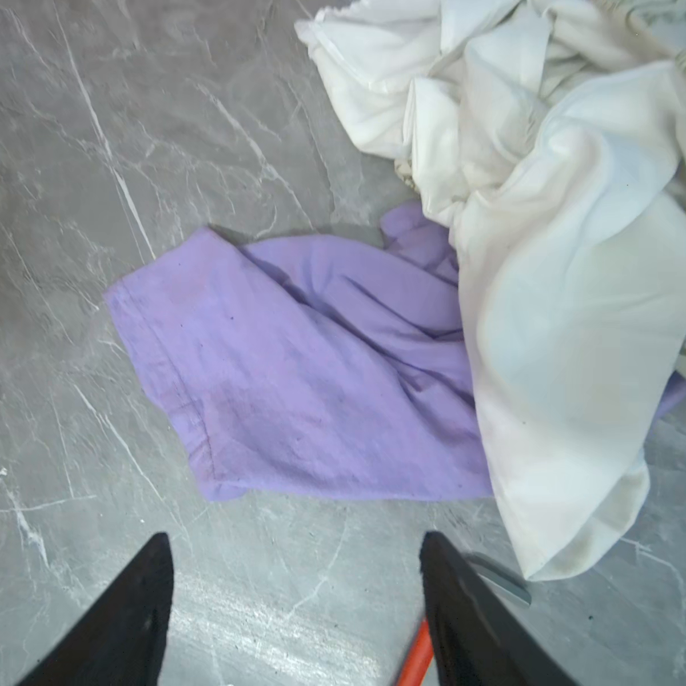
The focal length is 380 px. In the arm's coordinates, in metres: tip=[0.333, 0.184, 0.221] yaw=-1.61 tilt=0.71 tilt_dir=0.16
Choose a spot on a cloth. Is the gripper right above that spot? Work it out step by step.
Cloth: pixel (532, 108)
Where the gripper would land: (335, 471)
Error right in the image ~ 0.133 m
Error up in the image ~ 0.211 m
Image right, in the arm's axes = (cos(yaw), sin(yaw)) = (cos(-1.61), sin(-1.61)) = (-0.039, -0.999)
Image up, in the arm's axes = (-sin(yaw), cos(yaw)) = (0.999, -0.039)
Move = error right * image right + error up * image up = 0.133 * (-0.039, -0.999) + 0.211 * (0.999, -0.039) = (0.206, -0.141) m
New position = tip + move = (0.333, 0.184) + (0.206, -0.141) = (0.539, 0.043) m
Distance to move = sqrt(0.206**2 + (-0.141)**2) = 0.250 m
Lined up (within 0.02 m)? 0.250 >= 0.02, so no
